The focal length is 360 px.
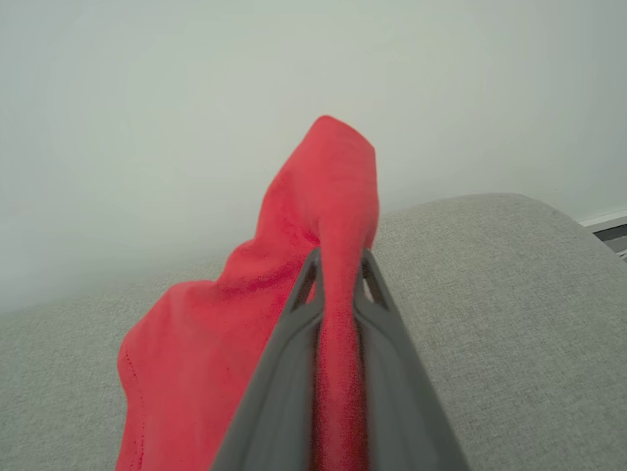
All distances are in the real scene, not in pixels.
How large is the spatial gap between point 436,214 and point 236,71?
212 mm

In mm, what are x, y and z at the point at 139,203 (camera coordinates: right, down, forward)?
(-191, -35, 399)

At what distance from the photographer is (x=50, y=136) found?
33.9cm

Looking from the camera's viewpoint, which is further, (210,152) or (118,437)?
(210,152)

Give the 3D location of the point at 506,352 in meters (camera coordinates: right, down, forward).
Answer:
(0.114, 0.069, 0.205)

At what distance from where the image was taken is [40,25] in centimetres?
27.5

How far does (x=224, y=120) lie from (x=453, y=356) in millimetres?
276

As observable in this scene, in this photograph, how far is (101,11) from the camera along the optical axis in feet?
0.881

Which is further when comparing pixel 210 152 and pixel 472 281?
pixel 210 152

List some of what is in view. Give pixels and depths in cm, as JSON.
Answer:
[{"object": "pale wall", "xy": [80, 113], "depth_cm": 32.8}]

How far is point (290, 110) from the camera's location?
0.342 m

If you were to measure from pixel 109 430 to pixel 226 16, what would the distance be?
0.958 ft

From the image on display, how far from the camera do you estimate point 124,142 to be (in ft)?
1.141

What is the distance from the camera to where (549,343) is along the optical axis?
206mm

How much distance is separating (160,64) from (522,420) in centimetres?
35.4

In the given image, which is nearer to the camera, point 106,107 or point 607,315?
point 607,315

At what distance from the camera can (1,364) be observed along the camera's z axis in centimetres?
23.1

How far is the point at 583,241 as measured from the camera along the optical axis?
0.264m
